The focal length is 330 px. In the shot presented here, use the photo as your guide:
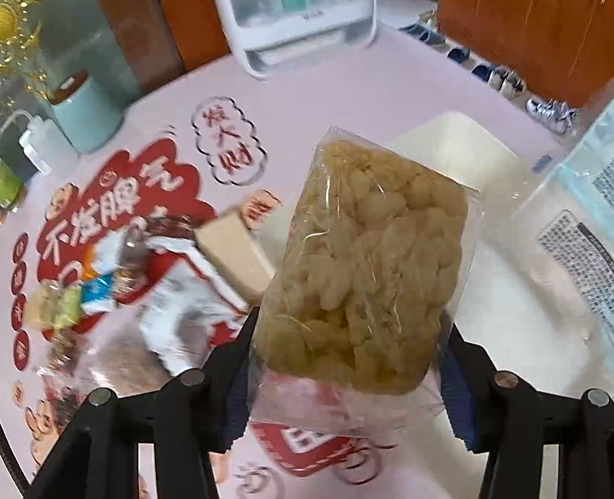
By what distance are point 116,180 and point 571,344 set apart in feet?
2.048

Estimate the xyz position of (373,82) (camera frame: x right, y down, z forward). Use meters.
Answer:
(0.101, -0.264, 0.467)

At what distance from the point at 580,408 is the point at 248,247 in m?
0.328

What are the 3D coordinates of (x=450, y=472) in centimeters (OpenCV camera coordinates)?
(11.7, 19.7, 21.8)

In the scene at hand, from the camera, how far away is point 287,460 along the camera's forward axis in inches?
10.01

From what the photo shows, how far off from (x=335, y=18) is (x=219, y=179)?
31.5 cm

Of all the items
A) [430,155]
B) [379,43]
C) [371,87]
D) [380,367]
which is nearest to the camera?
[380,367]

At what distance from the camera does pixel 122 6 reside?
0.427m

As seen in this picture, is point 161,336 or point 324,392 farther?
point 161,336

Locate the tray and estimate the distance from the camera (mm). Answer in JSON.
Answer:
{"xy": [459, 147], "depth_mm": 319}

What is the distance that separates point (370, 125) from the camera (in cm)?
42.1

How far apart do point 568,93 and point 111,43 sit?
1.936 m

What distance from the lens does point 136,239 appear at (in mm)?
395

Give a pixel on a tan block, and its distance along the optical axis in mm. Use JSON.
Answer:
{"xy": [234, 254], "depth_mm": 348}

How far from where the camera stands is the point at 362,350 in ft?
0.290

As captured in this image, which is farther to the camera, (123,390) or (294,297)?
(123,390)

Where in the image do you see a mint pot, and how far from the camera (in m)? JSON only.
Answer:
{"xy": [83, 114], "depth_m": 0.447}

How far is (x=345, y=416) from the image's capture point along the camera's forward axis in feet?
0.319

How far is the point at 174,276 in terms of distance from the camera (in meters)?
0.311

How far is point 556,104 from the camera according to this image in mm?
1232
